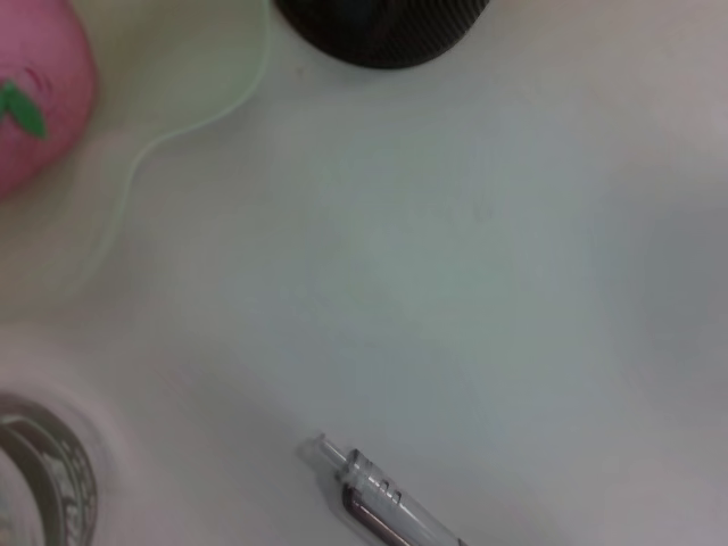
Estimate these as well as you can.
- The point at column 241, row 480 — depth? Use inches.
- The estimated depth of the point at column 241, row 480 from the camera is 8.4in.
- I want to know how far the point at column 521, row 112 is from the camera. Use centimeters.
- Looking through the camera, the point at column 521, row 112 is about 24.5cm away.
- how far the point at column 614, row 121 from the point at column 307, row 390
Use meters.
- The distance separating the point at column 614, row 121 and the point at column 307, row 390 is roughly 0.146m.
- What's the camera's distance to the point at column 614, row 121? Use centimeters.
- Seen from the camera, the point at column 614, row 121 lies at a depth of 25.1cm.
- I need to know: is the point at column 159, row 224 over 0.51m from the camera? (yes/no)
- no
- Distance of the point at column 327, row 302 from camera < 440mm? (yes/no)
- yes
